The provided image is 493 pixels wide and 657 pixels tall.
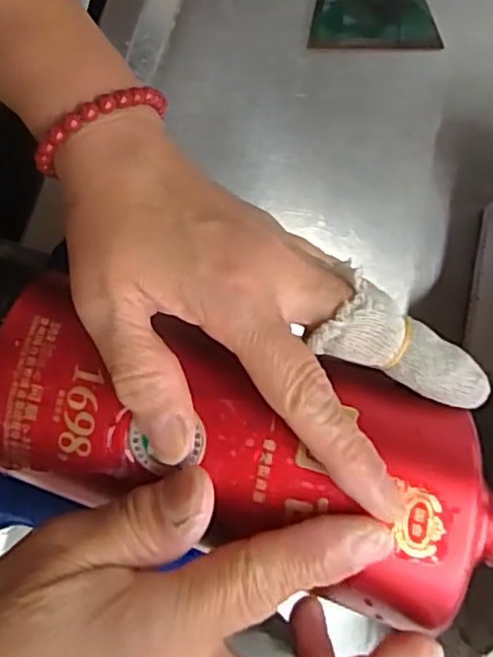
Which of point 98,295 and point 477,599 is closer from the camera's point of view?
point 98,295

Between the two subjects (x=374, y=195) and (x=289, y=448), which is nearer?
(x=289, y=448)

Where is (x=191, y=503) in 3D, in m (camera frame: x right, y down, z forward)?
(-0.020, 0.051, 0.217)

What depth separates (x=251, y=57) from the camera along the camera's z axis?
0.362 meters

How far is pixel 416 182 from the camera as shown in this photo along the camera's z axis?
15.71 inches

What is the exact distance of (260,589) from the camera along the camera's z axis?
0.719ft

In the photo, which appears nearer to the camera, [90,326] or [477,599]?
[90,326]

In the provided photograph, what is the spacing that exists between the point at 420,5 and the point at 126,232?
0.286m

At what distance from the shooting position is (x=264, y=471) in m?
0.233

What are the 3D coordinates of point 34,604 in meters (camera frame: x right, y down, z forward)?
(-0.067, 0.080, 0.210)

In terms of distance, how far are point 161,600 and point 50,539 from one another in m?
0.040

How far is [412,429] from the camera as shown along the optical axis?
0.251 metres

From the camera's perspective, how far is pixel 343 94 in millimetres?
381

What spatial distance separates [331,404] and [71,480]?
0.103 m

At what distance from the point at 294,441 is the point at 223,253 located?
68 millimetres

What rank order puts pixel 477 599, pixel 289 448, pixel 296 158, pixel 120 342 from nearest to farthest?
pixel 120 342 < pixel 289 448 < pixel 477 599 < pixel 296 158

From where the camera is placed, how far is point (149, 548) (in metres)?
0.222

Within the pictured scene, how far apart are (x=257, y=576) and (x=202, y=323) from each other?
0.075 metres

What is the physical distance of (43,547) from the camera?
0.719 feet

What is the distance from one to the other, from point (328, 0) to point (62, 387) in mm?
290

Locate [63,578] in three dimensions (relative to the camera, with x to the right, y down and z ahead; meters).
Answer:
(-0.059, 0.074, 0.214)

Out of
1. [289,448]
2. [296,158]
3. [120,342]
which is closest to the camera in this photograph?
[120,342]

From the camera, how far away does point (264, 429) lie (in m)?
0.234
